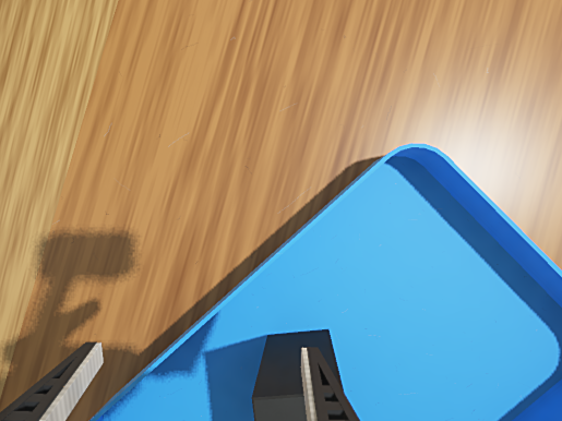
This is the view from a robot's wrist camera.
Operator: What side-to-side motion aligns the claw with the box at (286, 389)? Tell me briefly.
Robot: Looks like 30 mm to the right.
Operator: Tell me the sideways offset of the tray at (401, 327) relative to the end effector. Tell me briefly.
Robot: Around 103 mm to the right.
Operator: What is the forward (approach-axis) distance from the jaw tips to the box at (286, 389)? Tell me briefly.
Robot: Approximately 28 mm.
